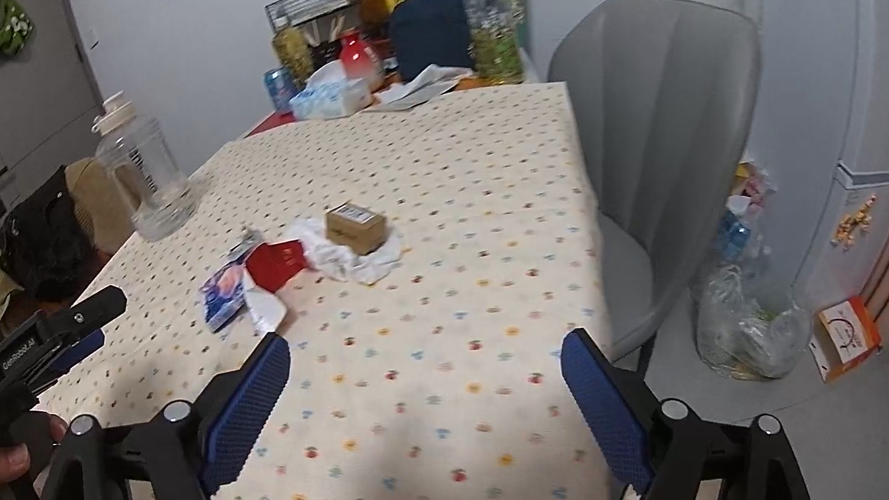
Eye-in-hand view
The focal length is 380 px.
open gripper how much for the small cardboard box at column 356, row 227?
~3.7 centimeters
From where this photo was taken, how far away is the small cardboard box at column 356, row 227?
~31.6 centimeters
